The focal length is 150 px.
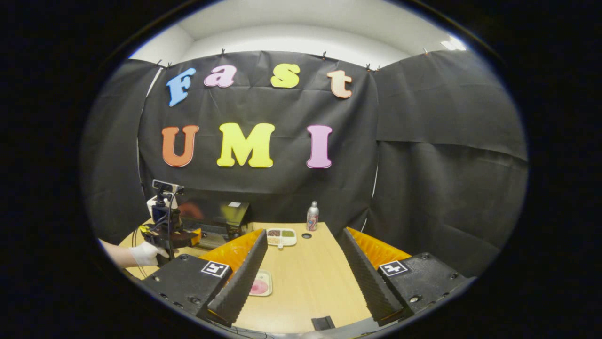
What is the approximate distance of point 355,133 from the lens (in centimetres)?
98.3

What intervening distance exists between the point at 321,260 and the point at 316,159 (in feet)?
2.136

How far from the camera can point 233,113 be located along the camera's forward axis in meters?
0.835

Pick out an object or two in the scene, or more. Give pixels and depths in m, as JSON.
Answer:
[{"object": "divided food tray", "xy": [281, 237], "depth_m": 0.682}]

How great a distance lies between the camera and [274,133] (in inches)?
35.36

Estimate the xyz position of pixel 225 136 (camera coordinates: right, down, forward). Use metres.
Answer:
(-0.486, -0.261, 0.830)

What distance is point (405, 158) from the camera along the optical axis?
0.744m

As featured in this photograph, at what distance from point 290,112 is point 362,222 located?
1.054 metres

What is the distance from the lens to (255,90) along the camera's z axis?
85.3 cm

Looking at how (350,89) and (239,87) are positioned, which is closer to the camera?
(239,87)

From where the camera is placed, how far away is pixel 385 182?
90.9 centimetres

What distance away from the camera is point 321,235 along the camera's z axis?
737 mm

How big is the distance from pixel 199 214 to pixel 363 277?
0.639 metres

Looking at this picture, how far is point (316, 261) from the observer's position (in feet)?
1.706

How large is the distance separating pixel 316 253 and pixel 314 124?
84.2cm

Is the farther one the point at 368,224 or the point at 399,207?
the point at 368,224

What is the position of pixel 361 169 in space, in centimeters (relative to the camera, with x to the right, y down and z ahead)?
(41.3, -3.3, 99.8)
